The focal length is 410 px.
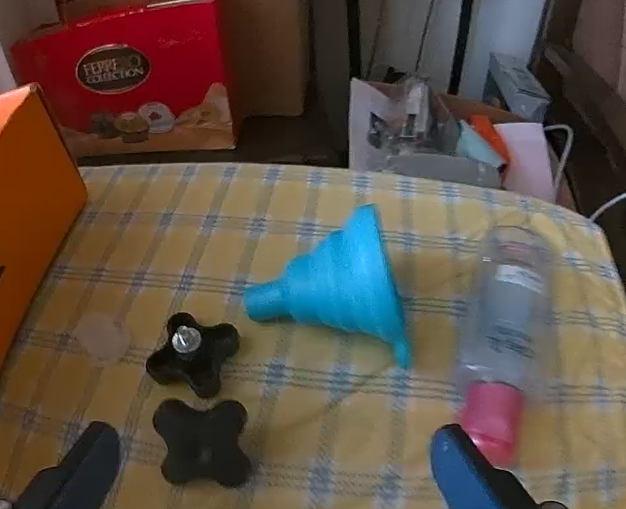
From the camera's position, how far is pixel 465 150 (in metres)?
0.55

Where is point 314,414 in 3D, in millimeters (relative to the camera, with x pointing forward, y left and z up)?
(168, -1, -69)

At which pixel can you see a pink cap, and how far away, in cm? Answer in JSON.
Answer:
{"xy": [494, 417], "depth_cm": 14.1}

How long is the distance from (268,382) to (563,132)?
68.1cm

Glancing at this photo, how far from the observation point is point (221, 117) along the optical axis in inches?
22.21

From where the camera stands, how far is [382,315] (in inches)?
6.17

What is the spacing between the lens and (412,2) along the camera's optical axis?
2.547ft

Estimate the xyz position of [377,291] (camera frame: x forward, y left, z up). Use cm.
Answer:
(15.4, -2.5, -1.4)

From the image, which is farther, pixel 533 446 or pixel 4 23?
pixel 4 23

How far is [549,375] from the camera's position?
0.18 metres

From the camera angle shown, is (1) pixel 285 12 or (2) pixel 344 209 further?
(1) pixel 285 12

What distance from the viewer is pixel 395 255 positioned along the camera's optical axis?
22.9 cm

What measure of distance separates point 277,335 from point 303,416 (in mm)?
43

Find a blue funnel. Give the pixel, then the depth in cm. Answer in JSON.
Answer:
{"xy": [339, 281], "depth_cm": 16.6}

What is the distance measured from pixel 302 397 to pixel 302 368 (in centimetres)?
1.4

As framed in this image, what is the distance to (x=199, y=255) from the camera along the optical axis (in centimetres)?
22.7

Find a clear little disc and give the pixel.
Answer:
(103,338)

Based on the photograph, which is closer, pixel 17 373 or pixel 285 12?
pixel 17 373

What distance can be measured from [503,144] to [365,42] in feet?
1.28

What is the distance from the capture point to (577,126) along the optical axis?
0.56 metres
